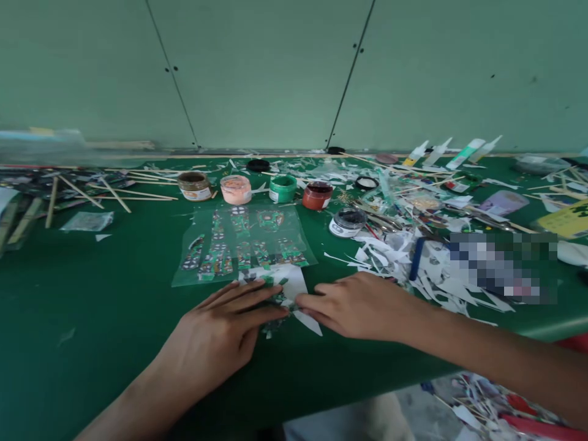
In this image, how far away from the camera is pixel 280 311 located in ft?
0.74

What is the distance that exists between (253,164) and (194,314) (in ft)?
1.45

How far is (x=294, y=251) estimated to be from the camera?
31.0 cm

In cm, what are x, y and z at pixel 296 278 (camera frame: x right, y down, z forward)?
(0.3, 10.9, 27.8)

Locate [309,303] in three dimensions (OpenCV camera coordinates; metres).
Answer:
(0.017, 0.122, 0.217)

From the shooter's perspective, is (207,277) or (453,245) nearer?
(207,277)

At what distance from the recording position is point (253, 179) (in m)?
0.46

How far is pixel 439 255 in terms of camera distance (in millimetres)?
342

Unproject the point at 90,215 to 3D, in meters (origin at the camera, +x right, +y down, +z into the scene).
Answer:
(-0.345, -0.011, 0.329)

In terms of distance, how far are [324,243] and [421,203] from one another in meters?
0.28

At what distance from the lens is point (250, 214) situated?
1.196ft

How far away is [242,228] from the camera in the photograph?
0.34 meters

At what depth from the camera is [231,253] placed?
0.30 metres

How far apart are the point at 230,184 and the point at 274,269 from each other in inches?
9.34

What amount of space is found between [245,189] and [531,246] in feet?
1.83

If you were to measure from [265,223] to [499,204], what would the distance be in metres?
0.49

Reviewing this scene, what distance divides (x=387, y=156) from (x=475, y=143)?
21.2 cm

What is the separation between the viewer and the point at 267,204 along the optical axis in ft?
1.28

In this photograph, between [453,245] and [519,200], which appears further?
[519,200]

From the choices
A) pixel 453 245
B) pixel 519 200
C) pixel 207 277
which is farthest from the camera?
pixel 519 200

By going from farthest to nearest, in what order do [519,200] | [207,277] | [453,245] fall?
[519,200], [453,245], [207,277]

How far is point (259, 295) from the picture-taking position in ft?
0.76
